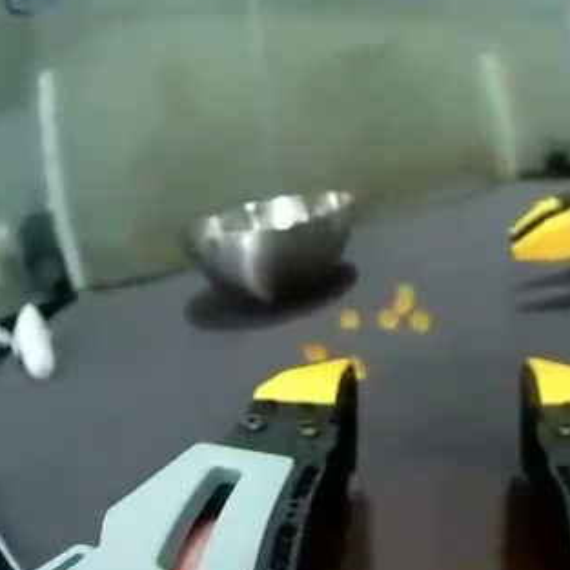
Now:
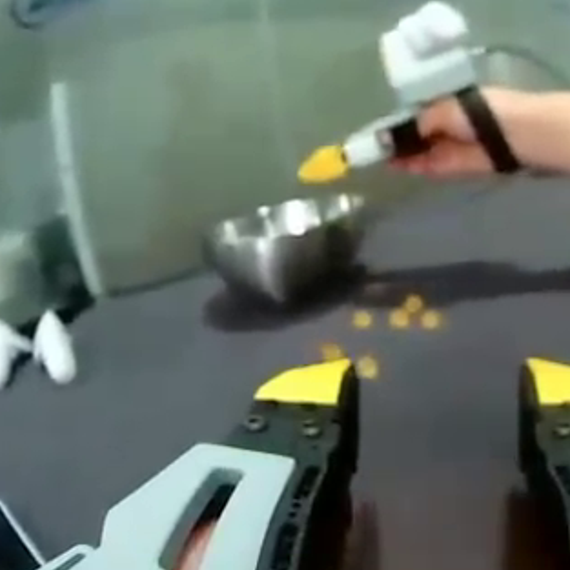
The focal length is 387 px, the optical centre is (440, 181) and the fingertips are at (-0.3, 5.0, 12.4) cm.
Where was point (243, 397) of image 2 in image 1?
[233, 396]
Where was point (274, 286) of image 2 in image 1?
[258, 284]
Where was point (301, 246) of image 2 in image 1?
[286, 242]
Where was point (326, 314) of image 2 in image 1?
[313, 313]
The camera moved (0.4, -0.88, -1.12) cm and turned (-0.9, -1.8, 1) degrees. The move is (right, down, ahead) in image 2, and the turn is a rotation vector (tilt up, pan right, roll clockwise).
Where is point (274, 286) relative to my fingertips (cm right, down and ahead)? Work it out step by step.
In image 1: (258, 284)
Lens distortion: too large to triangulate
Estimated depth ≈ 33.6 cm
Right of the camera ≈ -15.9 cm
Down from the camera ≈ 10.1 cm
Offset = (right, down, depth) - fingertips = (-15.9, 10.1, 33.6) - (-0.3, 5.0, 12.4) = (-15.6, 5.1, 21.2) cm
Would the fingertips close on that exact spot? no
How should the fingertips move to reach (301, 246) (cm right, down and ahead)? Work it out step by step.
In image 1: (286, 242)
Lens distortion: small
Without the rotation = (286, 242) rotated by (0.9, 1.8, -1) degrees = (301, 238)
Shift in y = 238 - 246 = -8 px, too small to triangulate
Estimated depth ≈ 32.8 cm
Right of the camera ≈ -12.5 cm
Down from the camera ≈ 5.9 cm
Offset = (right, down, depth) - fingertips = (-12.5, 5.9, 32.8) - (-0.3, 5.0, 12.4) = (-12.2, 0.9, 20.4) cm
Would the fingertips close on that exact spot? no
